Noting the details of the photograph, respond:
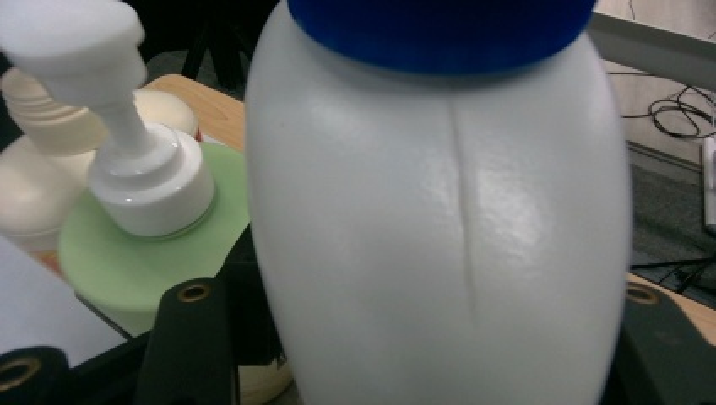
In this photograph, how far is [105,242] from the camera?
0.415ft

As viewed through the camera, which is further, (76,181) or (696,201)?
(696,201)

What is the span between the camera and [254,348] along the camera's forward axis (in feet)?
0.253

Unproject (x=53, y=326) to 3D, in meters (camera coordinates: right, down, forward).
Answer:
(-0.243, 0.100, 0.291)

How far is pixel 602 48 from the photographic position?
1323 millimetres

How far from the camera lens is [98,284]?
0.391 ft

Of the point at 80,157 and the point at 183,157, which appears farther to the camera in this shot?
the point at 80,157

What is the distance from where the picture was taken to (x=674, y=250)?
1097mm

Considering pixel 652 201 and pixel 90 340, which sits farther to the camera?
pixel 652 201

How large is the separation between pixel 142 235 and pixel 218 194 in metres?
0.029

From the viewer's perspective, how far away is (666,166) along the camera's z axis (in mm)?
1308

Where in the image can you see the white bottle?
[439,220]

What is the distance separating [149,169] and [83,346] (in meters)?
0.256

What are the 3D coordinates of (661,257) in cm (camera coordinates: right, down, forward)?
(90.6, 16.5, 108.6)

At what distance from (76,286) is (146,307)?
25 millimetres

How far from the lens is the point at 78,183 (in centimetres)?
15.4

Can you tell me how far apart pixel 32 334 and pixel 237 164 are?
0.893ft

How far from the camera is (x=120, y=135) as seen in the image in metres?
0.107

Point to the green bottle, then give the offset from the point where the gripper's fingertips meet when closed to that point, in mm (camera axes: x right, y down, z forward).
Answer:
[152,253], offset (-78, 11, 11)
